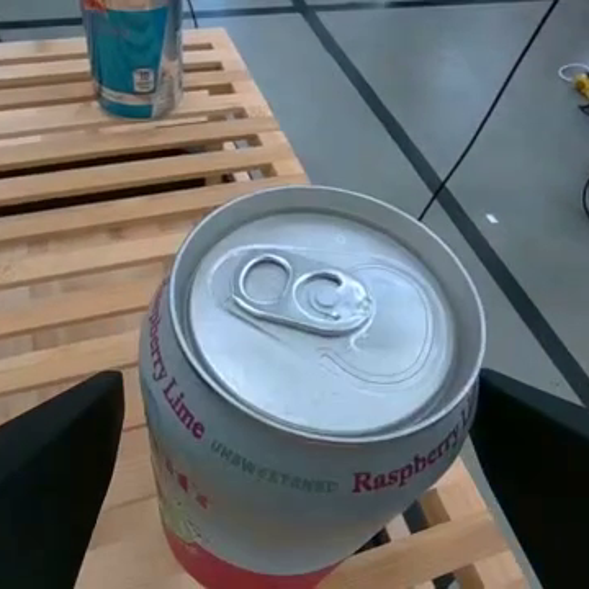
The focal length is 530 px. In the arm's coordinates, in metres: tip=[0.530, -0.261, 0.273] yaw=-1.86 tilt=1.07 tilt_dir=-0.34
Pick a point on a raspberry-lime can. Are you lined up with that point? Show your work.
Raspberry-lime can: at (313, 385)
Where the gripper would land if it went straight down: (300, 386)
Gap right in the image ≈ -0.003 m
Gap up in the image ≈ -0.017 m
Image right, in the arm's axes = (cos(yaw), sin(yaw)) = (cos(-1.86), sin(-1.86)) = (-0.285, -0.958)
Image up, in the arm's axes = (-sin(yaw), cos(yaw)) = (0.958, -0.285)
Move = gap right × image right + gap up × image up = -0.003 × (-0.285, -0.958) + (-0.017) × (0.958, -0.285) = (-0.015, 0.008) m
Target = tip + move = (0.530, -0.261) + (-0.015, 0.008) = (0.515, -0.253) m
Distance to move = √((-0.015)² + 0.008²) = 0.017 m
Lined up (within 0.02 m)? 0.017 < 0.02, so yes
